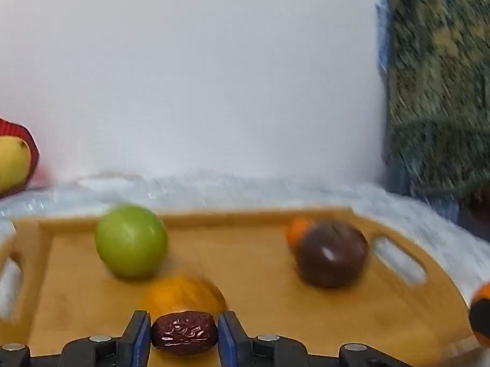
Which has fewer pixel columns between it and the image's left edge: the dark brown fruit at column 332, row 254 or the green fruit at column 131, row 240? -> the green fruit
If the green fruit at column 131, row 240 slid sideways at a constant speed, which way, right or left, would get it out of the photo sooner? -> left
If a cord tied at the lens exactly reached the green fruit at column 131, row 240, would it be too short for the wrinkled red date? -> no
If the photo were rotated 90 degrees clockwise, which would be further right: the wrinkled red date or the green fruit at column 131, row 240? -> the green fruit
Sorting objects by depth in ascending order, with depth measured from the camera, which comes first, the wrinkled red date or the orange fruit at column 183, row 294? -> the wrinkled red date
